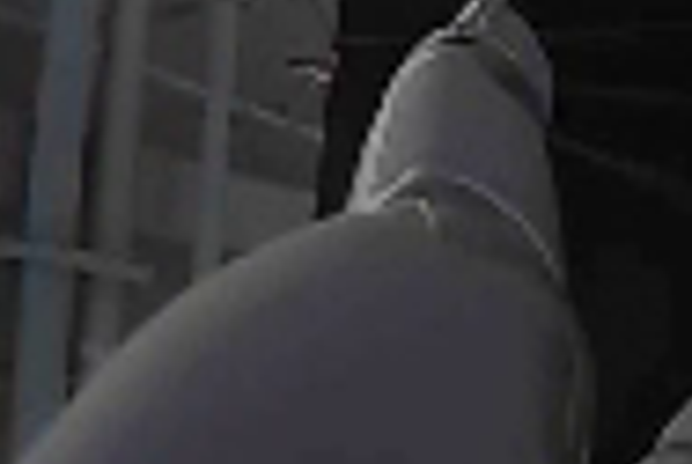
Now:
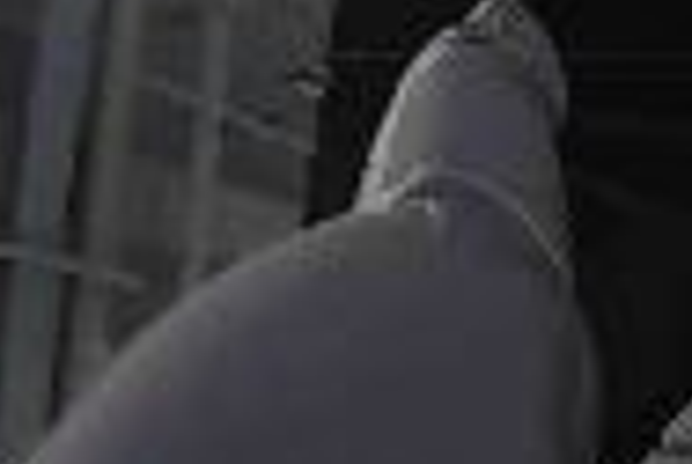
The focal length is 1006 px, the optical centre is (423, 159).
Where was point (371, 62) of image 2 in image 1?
[376, 49]
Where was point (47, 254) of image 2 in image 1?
[59, 251]
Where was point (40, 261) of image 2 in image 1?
[52, 258]
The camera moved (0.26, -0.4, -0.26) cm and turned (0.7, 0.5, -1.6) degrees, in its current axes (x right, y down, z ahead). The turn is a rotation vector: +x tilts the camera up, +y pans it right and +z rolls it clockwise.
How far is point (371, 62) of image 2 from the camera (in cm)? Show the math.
Same point in image 1: (376, 49)
Lens distortion: too large to triangulate
Estimated depth ≈ 142.3 cm
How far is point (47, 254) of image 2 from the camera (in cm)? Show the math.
Same point in image 1: (59, 251)
Lens distortion: too large to triangulate
Estimated depth ≈ 215.9 cm
